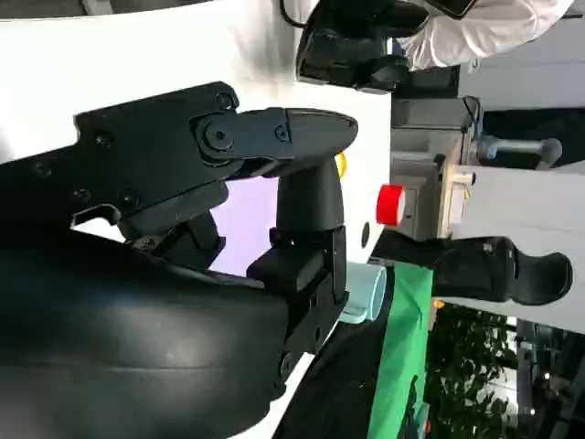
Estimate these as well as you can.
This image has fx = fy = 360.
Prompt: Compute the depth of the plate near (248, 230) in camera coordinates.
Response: 350mm.

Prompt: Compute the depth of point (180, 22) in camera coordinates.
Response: 233mm.

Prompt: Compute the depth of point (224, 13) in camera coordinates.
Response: 269mm.

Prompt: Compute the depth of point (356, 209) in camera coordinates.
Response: 672mm.

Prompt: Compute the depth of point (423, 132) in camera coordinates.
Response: 2341mm.

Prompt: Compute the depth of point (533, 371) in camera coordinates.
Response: 4211mm.

